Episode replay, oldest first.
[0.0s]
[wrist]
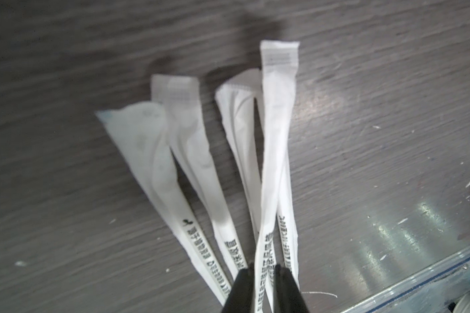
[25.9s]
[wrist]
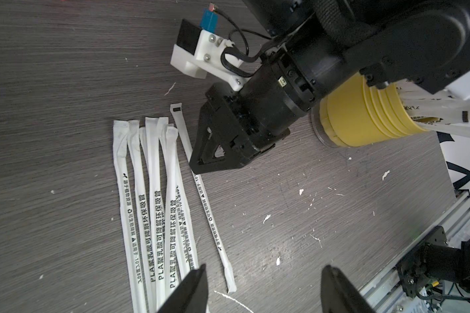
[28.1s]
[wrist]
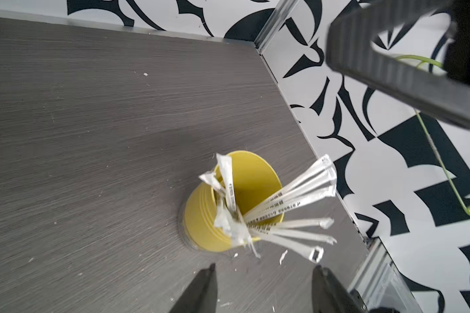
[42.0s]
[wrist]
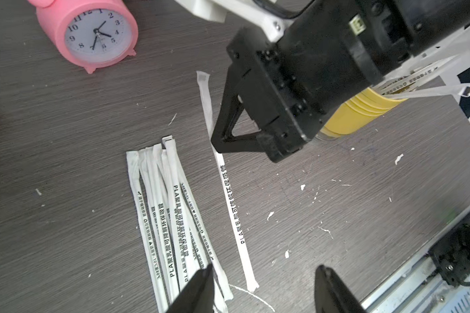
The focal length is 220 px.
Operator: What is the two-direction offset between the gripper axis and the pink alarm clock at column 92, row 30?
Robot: 22.6 cm left, then 9.5 cm up
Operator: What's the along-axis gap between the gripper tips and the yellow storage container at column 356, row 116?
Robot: 25.7 cm
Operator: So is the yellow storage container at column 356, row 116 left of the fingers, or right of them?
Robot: Right
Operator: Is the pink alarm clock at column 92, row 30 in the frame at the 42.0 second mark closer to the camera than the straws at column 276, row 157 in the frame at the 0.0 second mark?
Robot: No
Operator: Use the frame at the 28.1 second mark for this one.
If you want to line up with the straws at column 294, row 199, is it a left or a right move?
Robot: Right
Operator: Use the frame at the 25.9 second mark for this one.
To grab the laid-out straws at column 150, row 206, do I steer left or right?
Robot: Left
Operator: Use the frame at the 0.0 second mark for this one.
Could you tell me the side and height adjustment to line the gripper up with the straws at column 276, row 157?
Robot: 0.6 cm right, then 5.0 cm up
